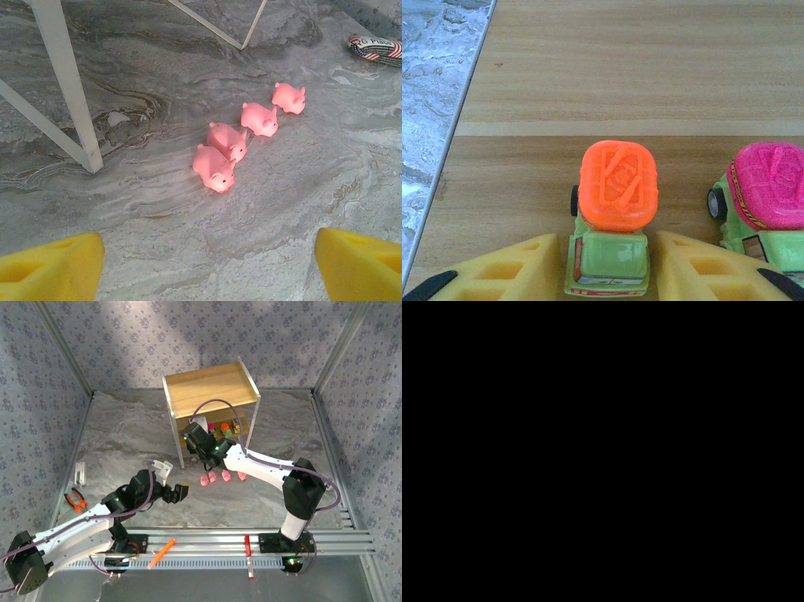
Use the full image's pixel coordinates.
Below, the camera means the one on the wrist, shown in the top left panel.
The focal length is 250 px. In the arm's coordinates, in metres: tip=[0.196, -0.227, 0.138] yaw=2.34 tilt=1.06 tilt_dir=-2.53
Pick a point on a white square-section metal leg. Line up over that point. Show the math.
White square-section metal leg: pixel (69, 82)
Going straight down, the gripper lands at: (165, 280)
Error right in the image ≈ -0.074 m
Error up in the image ≈ 0.082 m
Image right, in the arm's axes = (cos(yaw), sin(yaw)) = (cos(2.34), sin(2.34)) = (-0.696, 0.718)
Image up, in the arm's axes = (-sin(yaw), cos(yaw)) = (-0.718, -0.696)
Move = error right × image right + error up × image up = -0.074 × (-0.696, 0.718) + 0.082 × (-0.718, -0.696) = (-0.007, -0.110) m
Target = tip + move = (0.196, -0.227) + (-0.007, -0.110) = (0.189, -0.337) m
Distance to move = √((-0.007)² + (-0.110)²) = 0.110 m
Lined up before moving (within 0.02 m)? 0.110 ≥ 0.02, so no
